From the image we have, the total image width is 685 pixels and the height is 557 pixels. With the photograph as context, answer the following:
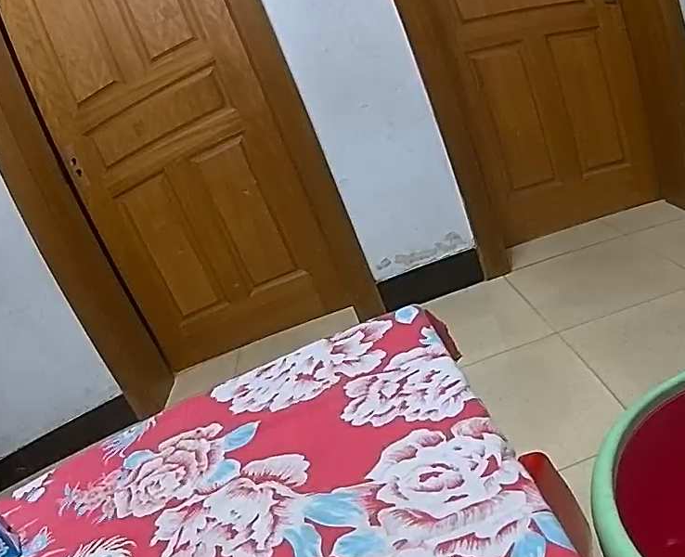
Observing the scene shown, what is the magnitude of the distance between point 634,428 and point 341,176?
5.051 ft

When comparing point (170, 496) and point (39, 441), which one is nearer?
point (170, 496)

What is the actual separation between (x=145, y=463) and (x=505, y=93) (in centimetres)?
184.8

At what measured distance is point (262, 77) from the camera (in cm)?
168.1

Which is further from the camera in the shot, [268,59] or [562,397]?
[268,59]

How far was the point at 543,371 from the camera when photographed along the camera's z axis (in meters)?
1.33

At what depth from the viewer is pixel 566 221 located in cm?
211.8

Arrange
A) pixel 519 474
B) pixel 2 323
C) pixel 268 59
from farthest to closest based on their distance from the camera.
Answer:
pixel 2 323
pixel 268 59
pixel 519 474

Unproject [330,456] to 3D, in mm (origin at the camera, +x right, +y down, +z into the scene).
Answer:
(-9, 124, 385)

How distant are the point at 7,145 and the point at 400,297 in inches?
57.53

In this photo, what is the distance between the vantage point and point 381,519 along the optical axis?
0.30 m

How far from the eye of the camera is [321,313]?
7.067ft

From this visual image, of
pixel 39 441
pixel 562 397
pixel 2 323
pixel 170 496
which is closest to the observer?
pixel 170 496

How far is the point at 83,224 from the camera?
6.605 ft

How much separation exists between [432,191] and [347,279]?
0.40 meters

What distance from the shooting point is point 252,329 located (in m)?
2.19

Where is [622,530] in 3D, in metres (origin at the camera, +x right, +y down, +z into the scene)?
(0.152, 0.130, 0.258)

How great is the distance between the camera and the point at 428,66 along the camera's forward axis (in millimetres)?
1703

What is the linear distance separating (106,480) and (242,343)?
1724 mm

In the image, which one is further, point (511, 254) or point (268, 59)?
point (511, 254)

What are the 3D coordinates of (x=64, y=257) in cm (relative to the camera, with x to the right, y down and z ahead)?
(-95.9, -13.0, 182.9)

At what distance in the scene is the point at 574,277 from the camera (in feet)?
5.71

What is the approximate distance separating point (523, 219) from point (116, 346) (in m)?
1.57
